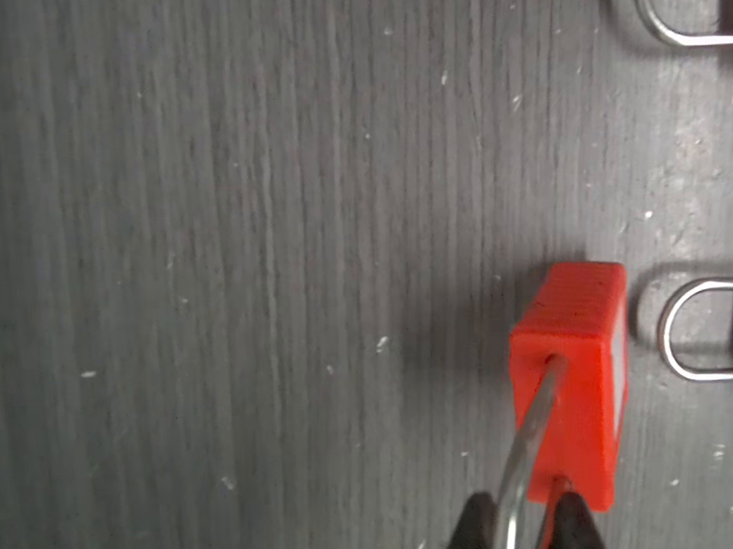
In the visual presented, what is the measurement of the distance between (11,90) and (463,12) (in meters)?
0.105

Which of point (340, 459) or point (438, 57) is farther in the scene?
point (340, 459)

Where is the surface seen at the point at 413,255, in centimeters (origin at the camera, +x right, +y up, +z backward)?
(1.4, 0.5, -14.2)

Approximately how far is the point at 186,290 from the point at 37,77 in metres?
0.055

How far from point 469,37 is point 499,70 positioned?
0.036ft

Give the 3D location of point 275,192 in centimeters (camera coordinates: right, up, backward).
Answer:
(-2.1, 2.0, -14.2)

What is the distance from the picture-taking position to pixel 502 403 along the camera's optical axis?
150 mm

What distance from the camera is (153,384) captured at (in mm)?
156

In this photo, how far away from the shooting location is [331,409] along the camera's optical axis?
0.506 feet

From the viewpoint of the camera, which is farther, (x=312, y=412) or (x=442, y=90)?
(x=312, y=412)

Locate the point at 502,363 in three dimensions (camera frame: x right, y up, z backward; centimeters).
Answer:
(4.0, -2.4, -14.7)

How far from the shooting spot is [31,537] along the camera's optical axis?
0.551ft

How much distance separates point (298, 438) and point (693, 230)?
127 mm

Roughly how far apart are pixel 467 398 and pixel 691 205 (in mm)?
85

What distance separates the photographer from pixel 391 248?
143 mm

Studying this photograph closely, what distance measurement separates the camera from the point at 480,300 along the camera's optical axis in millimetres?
144

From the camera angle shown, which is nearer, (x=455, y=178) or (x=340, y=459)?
(x=455, y=178)

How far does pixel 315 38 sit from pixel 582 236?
8.6cm

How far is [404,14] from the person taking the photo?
129 millimetres

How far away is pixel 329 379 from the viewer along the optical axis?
152 mm

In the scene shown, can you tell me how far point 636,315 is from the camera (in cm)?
14.1
